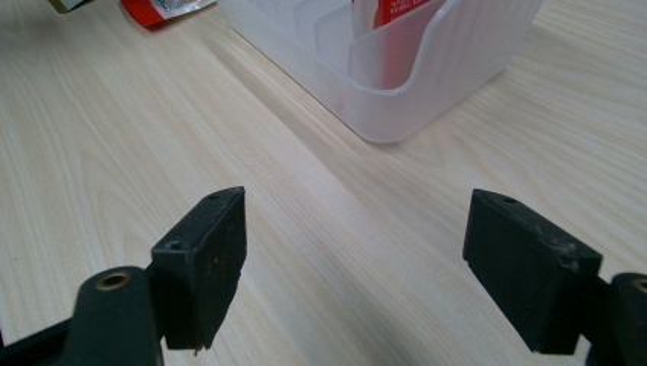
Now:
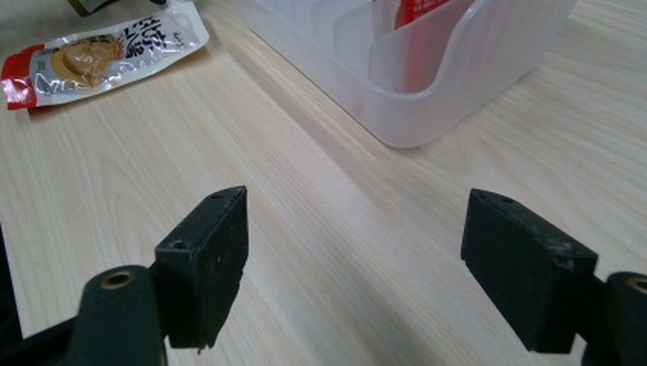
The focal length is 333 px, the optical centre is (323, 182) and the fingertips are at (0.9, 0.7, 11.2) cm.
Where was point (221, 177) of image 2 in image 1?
[205, 172]
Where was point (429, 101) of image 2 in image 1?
[405, 97]
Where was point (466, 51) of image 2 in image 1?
[437, 49]
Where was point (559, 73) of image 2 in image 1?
[525, 75]
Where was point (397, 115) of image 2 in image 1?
[376, 110]
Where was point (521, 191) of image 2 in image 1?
[491, 183]
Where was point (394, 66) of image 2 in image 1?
[372, 64]
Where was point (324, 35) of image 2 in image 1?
[306, 35]
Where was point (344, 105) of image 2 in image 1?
[325, 103]
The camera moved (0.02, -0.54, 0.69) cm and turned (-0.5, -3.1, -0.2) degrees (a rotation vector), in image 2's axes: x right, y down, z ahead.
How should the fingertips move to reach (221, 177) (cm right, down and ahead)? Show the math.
Same point in image 1: (205, 172)
Lens distortion: small
Corrected for the turn = (205, 172) rotated by (0.5, 3.1, 0.2) degrees = (225, 169)
Shift in y = 169 - 177 = -8 px, too small to triangulate
Estimated depth ≈ 20.5 cm
Right of the camera = (x - centre x) × depth / focal length = (221 - 323) × 20.5 / 333 = -6.3 cm
Down from the camera = (y - centre y) × depth / focal length = (177 - 182) × 20.5 / 333 = -0.3 cm
Offset = (right, down, depth) - fingertips = (-6.3, -0.3, 20.5) - (0.9, 0.7, 11.2) = (-7.2, -1.0, 9.3) cm
Is that point where the fingertips would close? no
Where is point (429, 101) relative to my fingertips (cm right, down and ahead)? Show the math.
Same point in image 1: (405, 97)
Lens distortion: small
Corrected for the turn = (405, 97) rotated by (0.5, 3.1, 0.2) degrees = (425, 93)
Shift in y = 93 - 101 = -8 px, too small to triangulate
Estimated depth ≈ 15.2 cm
Right of the camera = (x - centre x) × depth / focal length = (429 - 323) × 15.2 / 333 = 4.8 cm
Down from the camera = (y - centre y) × depth / focal length = (101 - 182) × 15.2 / 333 = -3.7 cm
Offset = (right, down, depth) - fingertips = (4.8, -3.7, 15.2) - (0.9, 0.7, 11.2) = (3.9, -4.4, 4.0) cm
Is that point where the fingertips would close? no
